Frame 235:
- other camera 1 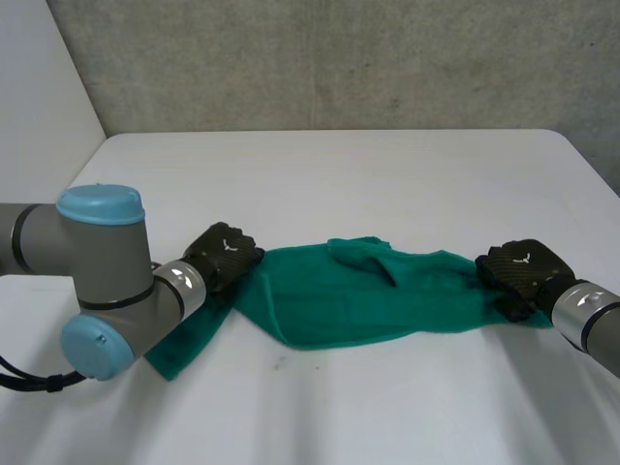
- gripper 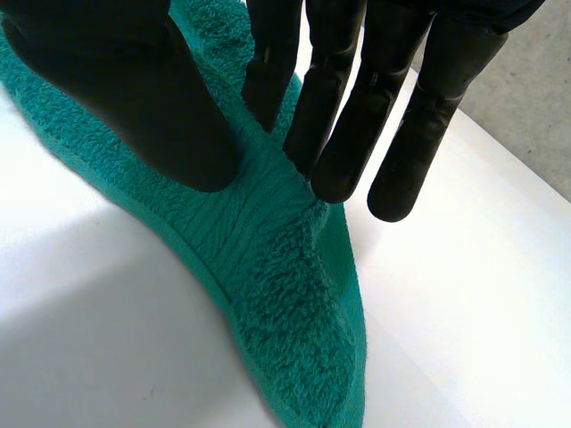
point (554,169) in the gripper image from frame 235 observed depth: 547 mm.
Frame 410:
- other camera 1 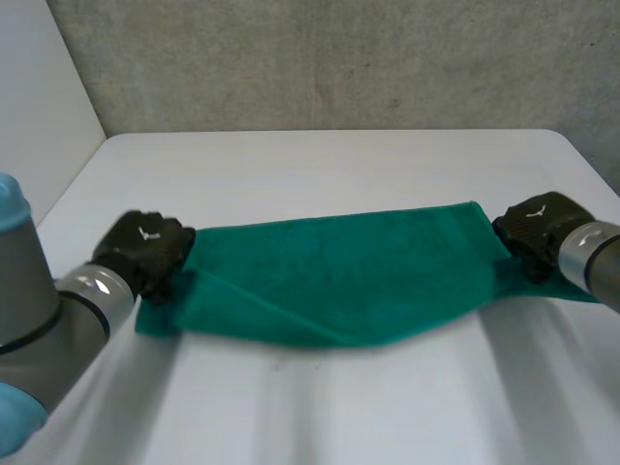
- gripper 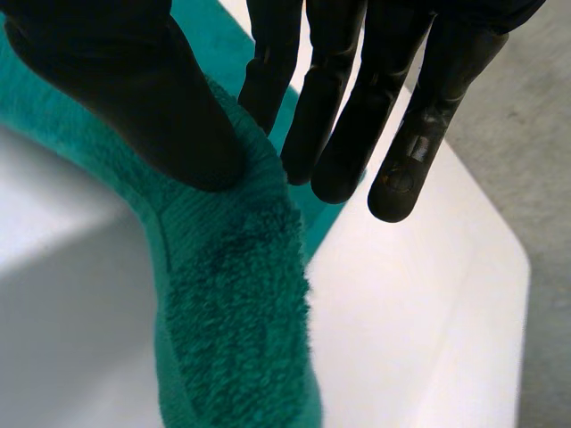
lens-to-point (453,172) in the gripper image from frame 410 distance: 585 mm.
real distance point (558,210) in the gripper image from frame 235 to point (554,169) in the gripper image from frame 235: 115 mm.
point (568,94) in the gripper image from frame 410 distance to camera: 517 mm.
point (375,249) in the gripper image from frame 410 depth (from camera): 357 mm.
